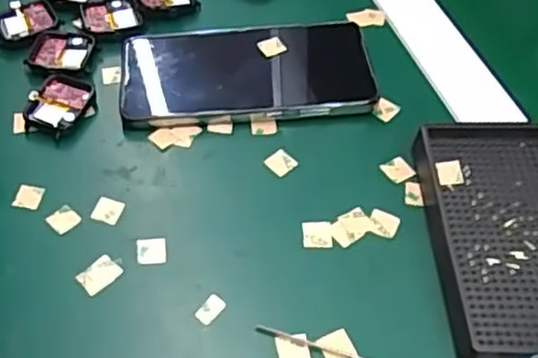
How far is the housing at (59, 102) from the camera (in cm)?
43.3
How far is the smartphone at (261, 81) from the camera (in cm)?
43.7
